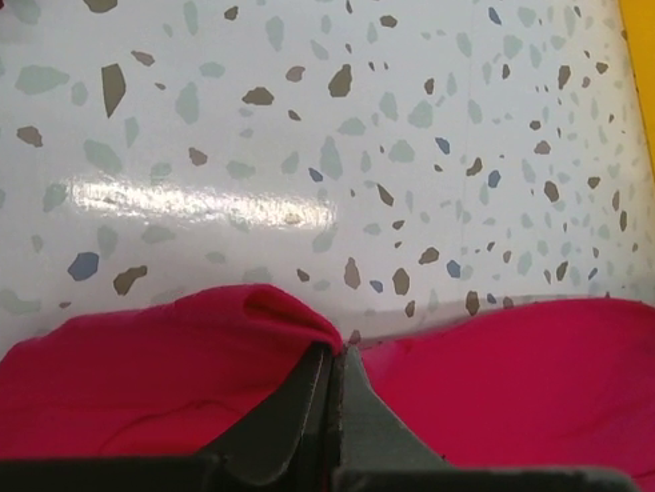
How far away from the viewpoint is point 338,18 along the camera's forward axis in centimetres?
33.5

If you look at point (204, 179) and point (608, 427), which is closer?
point (204, 179)

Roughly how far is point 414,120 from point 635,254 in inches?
11.81

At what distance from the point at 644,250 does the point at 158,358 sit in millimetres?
483

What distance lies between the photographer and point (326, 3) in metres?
0.33

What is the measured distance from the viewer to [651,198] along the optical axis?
0.51 metres

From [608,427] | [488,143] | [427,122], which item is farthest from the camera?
[608,427]

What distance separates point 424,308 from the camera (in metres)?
0.37

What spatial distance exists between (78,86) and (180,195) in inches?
2.78

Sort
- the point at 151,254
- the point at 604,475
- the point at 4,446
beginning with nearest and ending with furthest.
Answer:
1. the point at 604,475
2. the point at 4,446
3. the point at 151,254

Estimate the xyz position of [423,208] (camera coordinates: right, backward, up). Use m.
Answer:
(0.069, -0.369, 0.026)

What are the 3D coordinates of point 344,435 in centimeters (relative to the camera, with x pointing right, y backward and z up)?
(0.3, -8.0, -3.0)

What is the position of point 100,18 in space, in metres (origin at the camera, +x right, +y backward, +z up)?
(-0.113, -0.269, 0.113)

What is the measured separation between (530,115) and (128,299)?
0.34 m

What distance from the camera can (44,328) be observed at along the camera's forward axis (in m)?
0.26

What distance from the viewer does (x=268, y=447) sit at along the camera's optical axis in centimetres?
7.6

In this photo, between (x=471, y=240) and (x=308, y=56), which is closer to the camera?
(x=308, y=56)

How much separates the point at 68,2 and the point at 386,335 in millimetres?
261

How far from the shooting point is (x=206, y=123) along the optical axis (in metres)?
0.29

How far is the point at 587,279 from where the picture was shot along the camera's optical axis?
0.46 metres

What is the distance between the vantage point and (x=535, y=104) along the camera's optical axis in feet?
1.40
